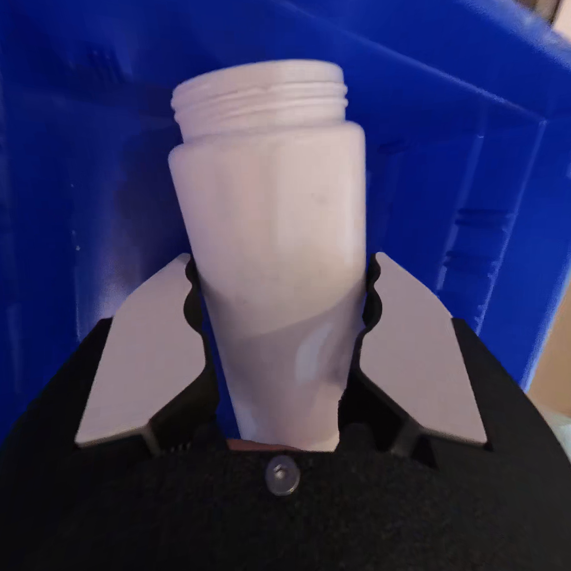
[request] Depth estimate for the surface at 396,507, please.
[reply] 47 millimetres
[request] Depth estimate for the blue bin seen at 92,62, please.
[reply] 111 millimetres
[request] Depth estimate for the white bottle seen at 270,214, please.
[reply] 82 millimetres
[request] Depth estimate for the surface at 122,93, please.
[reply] 127 millimetres
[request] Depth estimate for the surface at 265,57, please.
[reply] 100 millimetres
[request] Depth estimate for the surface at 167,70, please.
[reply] 115 millimetres
